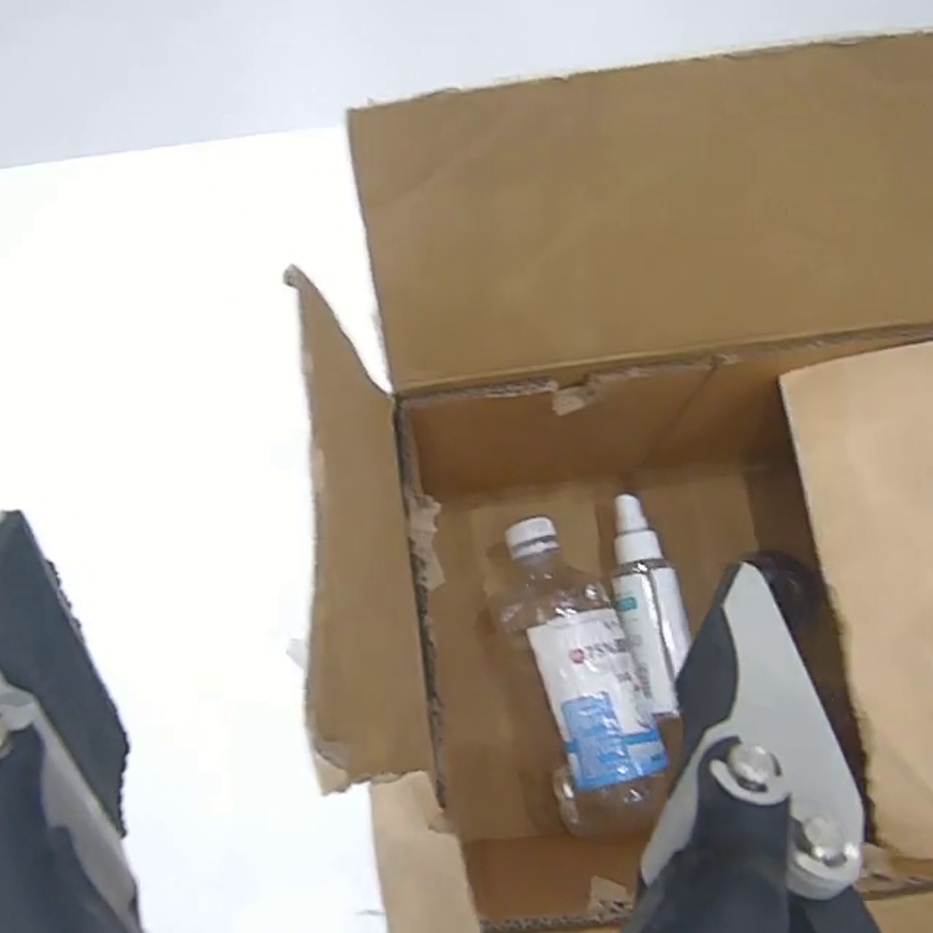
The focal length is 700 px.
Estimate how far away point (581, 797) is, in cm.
37.4
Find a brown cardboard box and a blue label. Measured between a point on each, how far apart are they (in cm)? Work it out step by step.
Brown cardboard box: at (751, 292), depth ≈ 29.7 cm
Blue label: at (602, 754), depth ≈ 37.2 cm
Gap in the image plane ≈ 22.5 cm
Depth gap = 37.2 - 29.7 = 7.5 cm
Distance = sqrt(gap in the image plane^2 + depth gap^2) = sqrt(22.5^2 + 7.5^2) = 23.7 cm
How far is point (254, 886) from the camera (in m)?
0.439
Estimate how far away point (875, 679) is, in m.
0.277
